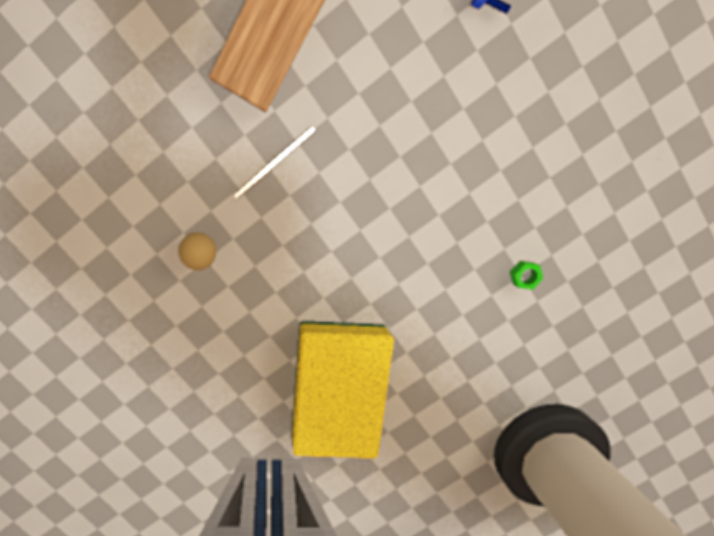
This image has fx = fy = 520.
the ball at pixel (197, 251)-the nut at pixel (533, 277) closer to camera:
ball
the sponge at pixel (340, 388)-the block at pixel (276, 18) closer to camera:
block
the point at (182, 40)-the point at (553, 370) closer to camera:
point at (182, 40)
